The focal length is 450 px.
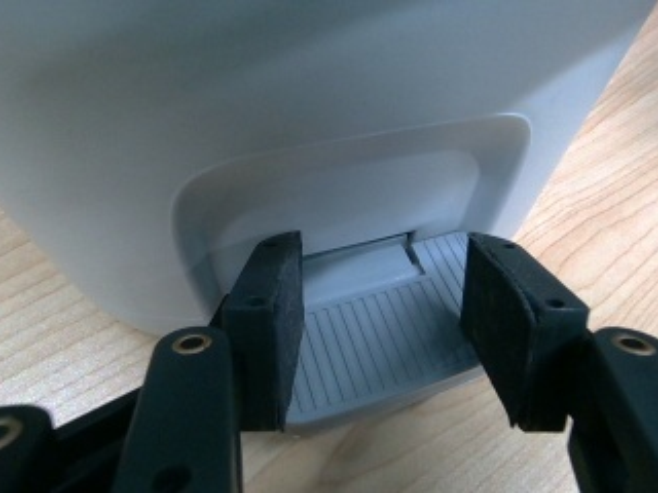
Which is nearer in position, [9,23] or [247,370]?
[9,23]

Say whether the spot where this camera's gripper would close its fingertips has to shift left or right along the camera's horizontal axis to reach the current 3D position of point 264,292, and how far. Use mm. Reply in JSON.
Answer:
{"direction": "left", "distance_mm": 24}

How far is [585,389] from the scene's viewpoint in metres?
0.069

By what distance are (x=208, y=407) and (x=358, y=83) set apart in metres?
0.063

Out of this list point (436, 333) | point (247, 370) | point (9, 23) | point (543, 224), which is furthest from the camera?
point (543, 224)

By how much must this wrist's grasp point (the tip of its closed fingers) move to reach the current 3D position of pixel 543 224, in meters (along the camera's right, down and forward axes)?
(0.092, -0.018, 0.101)

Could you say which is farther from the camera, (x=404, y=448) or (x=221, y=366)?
(x=404, y=448)

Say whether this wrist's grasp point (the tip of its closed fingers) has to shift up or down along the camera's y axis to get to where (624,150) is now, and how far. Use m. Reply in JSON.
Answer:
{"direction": "up", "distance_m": 0.062}

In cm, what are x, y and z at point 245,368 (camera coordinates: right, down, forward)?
(-1.4, 2.0, 7.4)

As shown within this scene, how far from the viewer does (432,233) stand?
0.133m

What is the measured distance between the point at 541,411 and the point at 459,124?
5.4 centimetres

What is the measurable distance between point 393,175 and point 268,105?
0.031m

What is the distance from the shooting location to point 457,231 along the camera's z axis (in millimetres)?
137

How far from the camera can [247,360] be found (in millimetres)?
74

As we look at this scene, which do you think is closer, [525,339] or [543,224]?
[525,339]

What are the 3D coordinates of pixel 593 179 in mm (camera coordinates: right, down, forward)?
(141, -36, 233)

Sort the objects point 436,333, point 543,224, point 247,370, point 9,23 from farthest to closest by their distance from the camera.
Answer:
point 543,224, point 436,333, point 247,370, point 9,23

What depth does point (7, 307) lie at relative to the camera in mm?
157

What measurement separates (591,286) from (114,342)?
0.197 metres

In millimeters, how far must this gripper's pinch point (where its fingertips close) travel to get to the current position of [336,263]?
16

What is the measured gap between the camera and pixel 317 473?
0.450ft

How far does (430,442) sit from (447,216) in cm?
7.7

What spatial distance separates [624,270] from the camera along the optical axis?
0.203 meters

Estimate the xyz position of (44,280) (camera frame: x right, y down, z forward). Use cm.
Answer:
(-10.3, 1.2, 16.3)

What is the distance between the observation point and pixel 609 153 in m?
0.245

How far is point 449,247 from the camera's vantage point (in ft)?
0.435

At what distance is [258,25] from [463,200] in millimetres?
70
